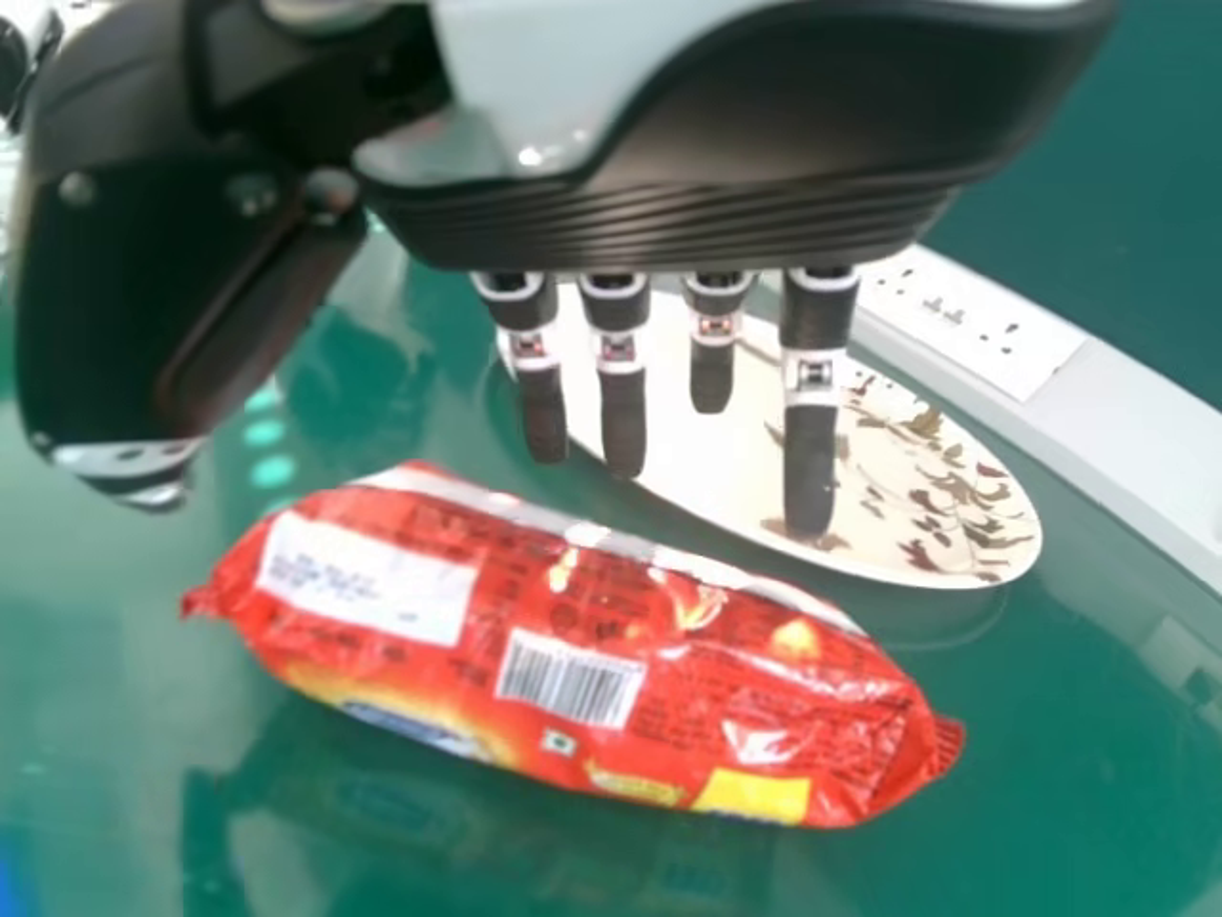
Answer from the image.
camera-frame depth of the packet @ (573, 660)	5.0 inches
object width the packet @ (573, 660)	2.1 inches
